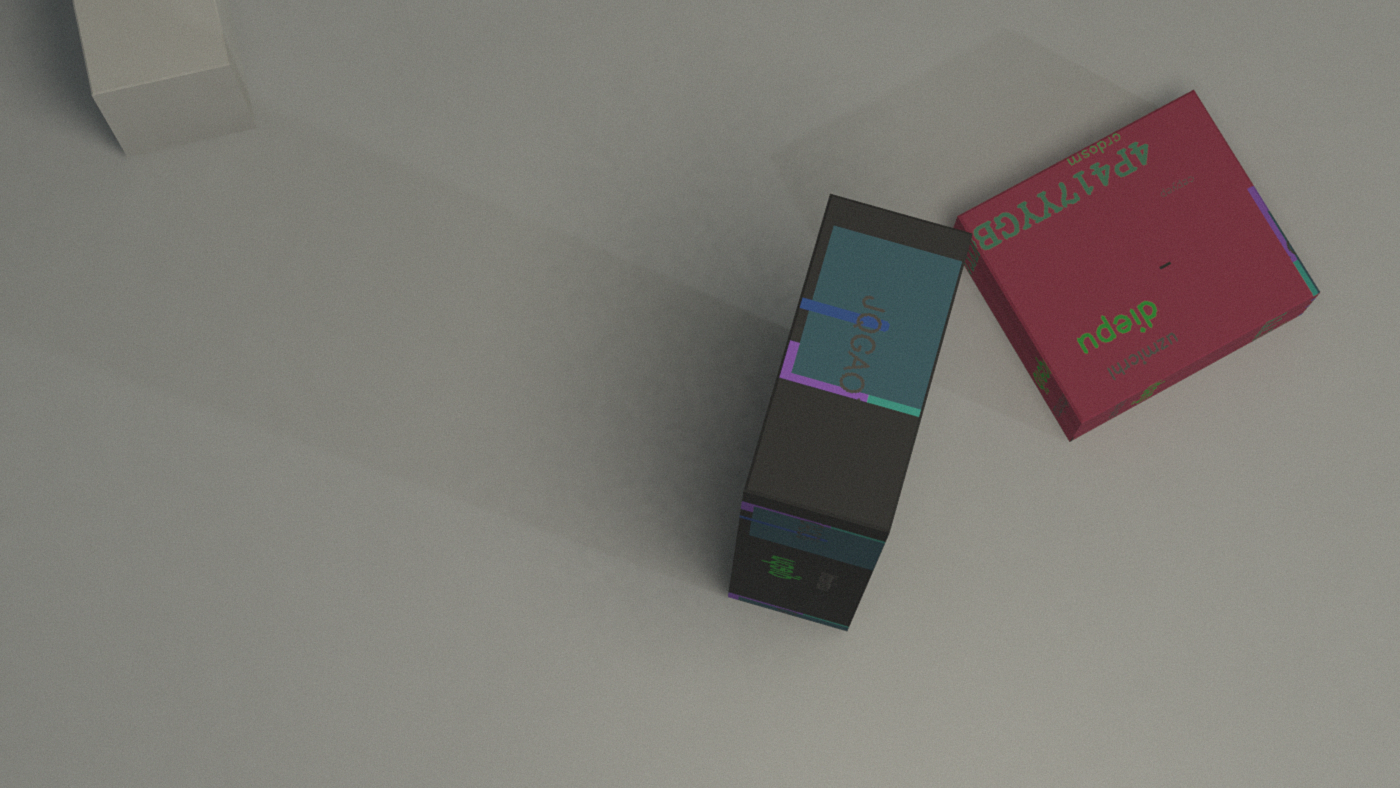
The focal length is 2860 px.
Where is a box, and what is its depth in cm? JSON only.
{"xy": [845, 410], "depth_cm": 74.6}
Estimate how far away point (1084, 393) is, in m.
0.895
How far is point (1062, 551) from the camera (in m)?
0.913
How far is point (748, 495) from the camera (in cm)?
74.4
